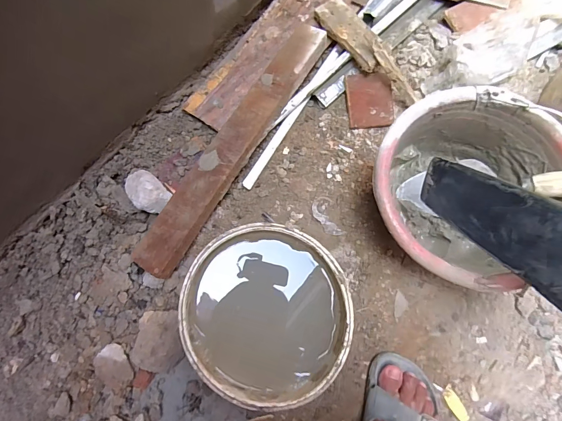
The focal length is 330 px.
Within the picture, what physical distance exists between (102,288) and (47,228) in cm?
13.6

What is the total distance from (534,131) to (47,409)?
0.768 metres

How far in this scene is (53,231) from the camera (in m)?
0.509

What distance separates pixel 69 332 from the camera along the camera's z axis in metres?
0.493

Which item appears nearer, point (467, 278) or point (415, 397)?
point (467, 278)

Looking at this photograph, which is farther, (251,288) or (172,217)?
(251,288)

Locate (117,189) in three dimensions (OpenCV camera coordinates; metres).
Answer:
(-0.270, -0.036, 0.524)

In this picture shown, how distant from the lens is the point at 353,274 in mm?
548

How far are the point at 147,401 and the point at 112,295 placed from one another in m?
0.163

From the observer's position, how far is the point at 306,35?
1.814 feet

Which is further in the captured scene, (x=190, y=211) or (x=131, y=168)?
(x=131, y=168)

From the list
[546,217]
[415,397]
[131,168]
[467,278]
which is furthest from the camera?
[131,168]

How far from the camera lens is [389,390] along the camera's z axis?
0.500 meters

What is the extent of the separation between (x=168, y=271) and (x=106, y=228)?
0.440 ft

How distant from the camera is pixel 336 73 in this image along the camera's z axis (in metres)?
0.587

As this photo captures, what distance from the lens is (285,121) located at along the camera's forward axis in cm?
58.7

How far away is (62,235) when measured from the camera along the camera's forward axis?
0.515m

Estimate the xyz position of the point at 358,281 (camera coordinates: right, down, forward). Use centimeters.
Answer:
(12.1, 11.1, 54.3)

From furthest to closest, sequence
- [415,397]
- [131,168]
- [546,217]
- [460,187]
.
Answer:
[131,168], [415,397], [460,187], [546,217]

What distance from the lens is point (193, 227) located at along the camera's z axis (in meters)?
0.495

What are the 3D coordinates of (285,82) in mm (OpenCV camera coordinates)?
(6, -215, 538)

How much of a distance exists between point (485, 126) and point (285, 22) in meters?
0.382

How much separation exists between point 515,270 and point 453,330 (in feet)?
0.804
